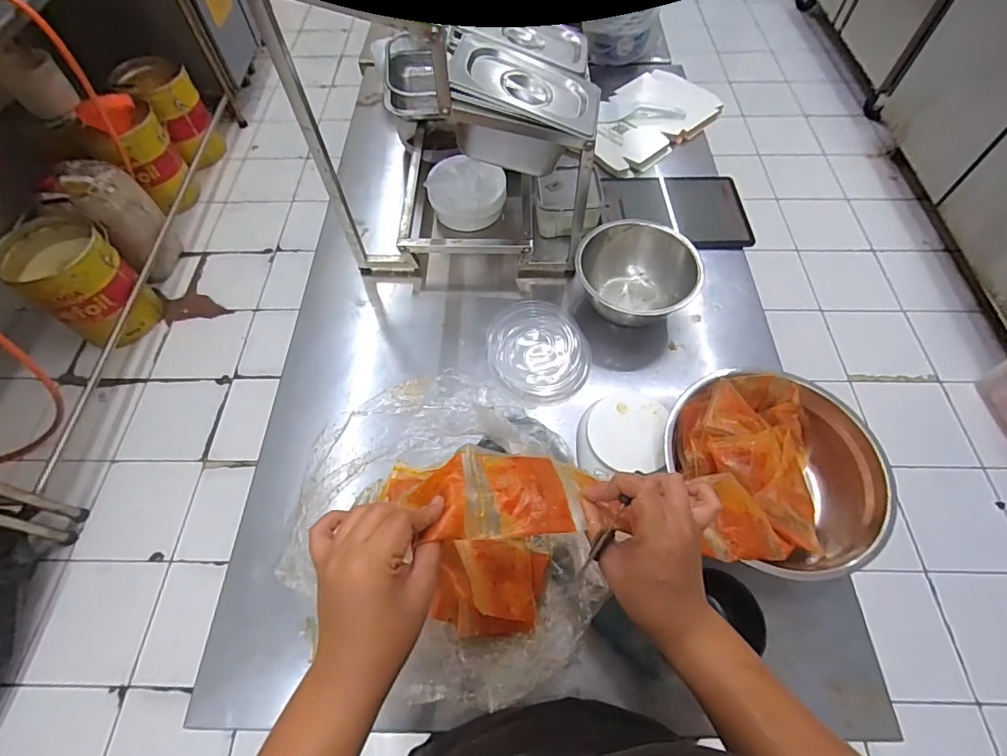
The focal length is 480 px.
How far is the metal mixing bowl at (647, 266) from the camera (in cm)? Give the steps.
Edge pixels: (575, 272), (704, 272)
True size ≈ 18.9 cm
Size in the image = 704 − 575 = 129 px
Depth = focal length × true size / size in the image = 480 × 18.9 / 129 = 70.3 cm
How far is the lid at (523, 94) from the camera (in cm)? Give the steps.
Edge pixels: (447, 62), (598, 110)
True size ≈ 19.0 cm
Size in the image = √((598 − 447)² + (110 − 62)²) = 158 px
Depth = focal length × true size / size in the image = 480 × 19.0 / 158 = 57.7 cm
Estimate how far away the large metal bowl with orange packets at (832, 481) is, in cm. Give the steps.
Edge pixels: (666, 468), (892, 470)
True size ≈ 25.9 cm
Size in the image = √((892 − 666)² + (470 − 468)²) = 226 px
Depth = focal length × true size / size in the image = 480 × 25.9 / 226 = 55.0 cm
